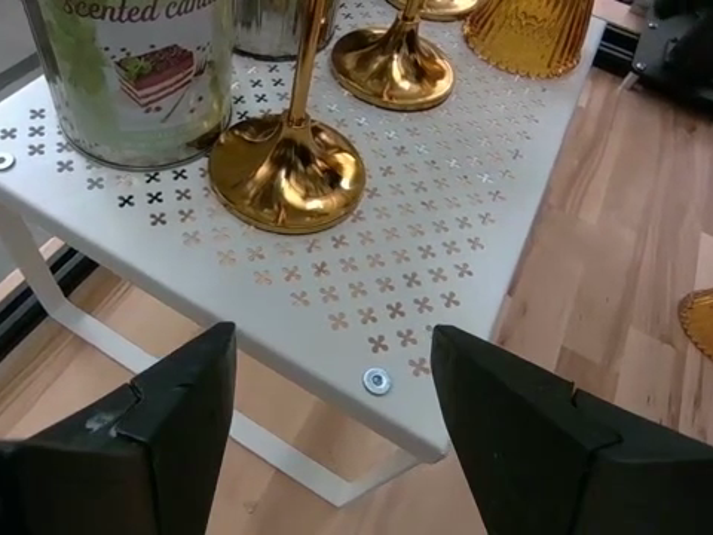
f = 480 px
Query: To centre the amber ribbed holder at <523, 34> in the photo, should the camera be panned left or right?
Result: Right.
Query: Compared with panning left, does panning the camera right carry more or less chance of the amber ribbed holder at <523, 34> blocking the middle of the view?
Result: More.
